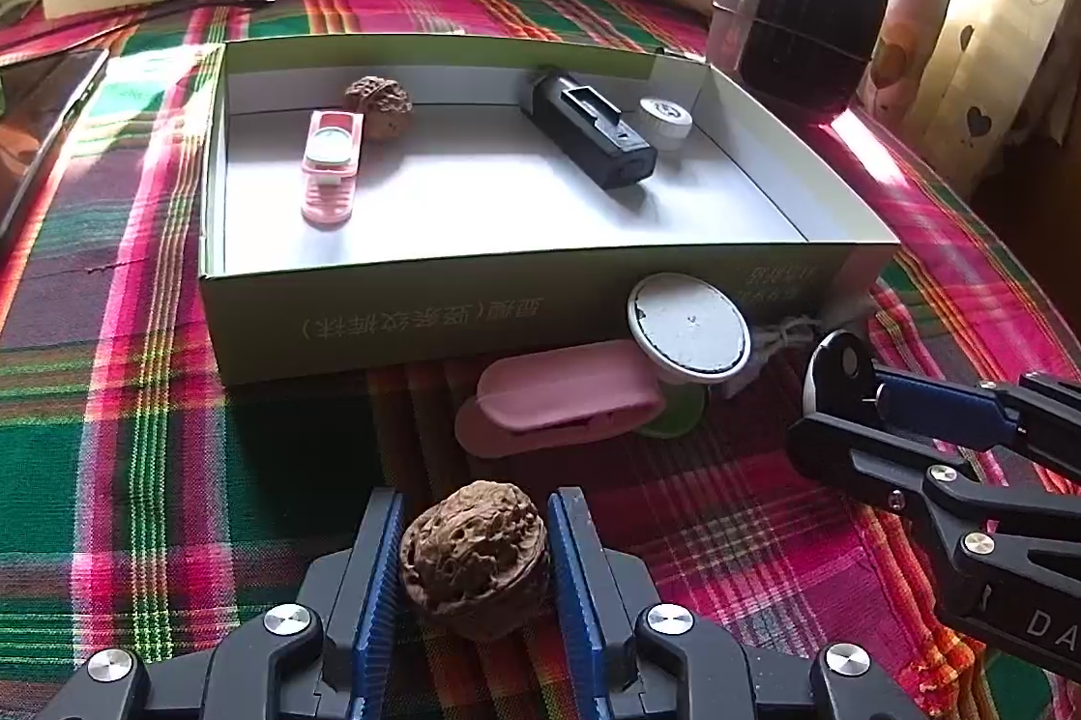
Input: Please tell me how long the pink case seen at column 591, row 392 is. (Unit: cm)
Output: 4.7 cm
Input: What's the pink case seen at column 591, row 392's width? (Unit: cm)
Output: 2.2 cm
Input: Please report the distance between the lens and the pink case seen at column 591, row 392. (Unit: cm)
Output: 13.0 cm
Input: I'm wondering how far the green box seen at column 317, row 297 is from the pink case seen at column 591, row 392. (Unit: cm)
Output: 6.3 cm
